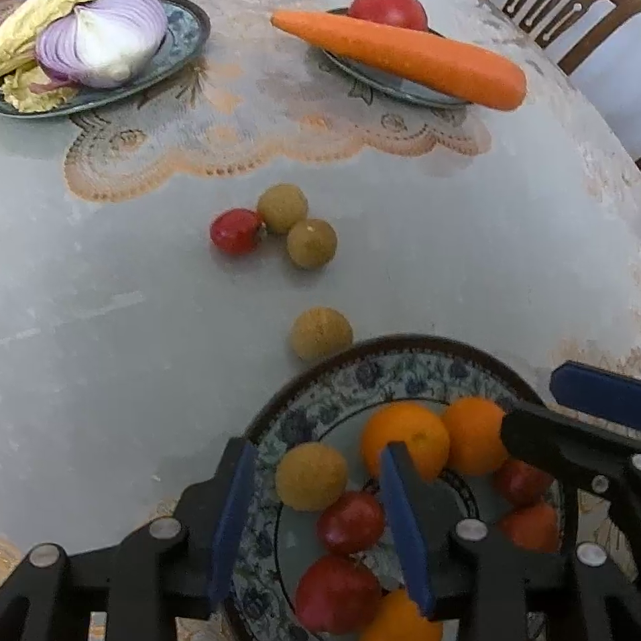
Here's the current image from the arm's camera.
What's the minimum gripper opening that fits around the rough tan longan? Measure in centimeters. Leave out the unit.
2.7
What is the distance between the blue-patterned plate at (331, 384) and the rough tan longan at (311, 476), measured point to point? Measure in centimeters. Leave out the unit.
4.1
